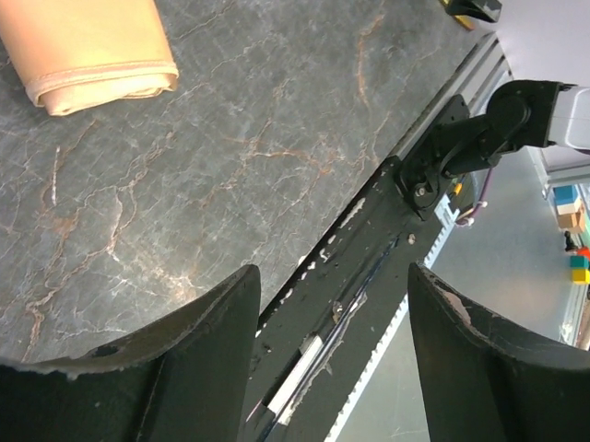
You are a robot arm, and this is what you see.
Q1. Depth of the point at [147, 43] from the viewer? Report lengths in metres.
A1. 0.250 m

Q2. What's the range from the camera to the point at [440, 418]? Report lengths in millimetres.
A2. 99 mm

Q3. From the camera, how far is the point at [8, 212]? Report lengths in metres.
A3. 0.225 m

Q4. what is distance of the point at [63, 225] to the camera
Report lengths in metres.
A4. 0.239 m

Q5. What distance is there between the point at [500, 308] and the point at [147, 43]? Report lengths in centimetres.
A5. 54.0 cm

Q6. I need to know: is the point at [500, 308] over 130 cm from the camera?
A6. no

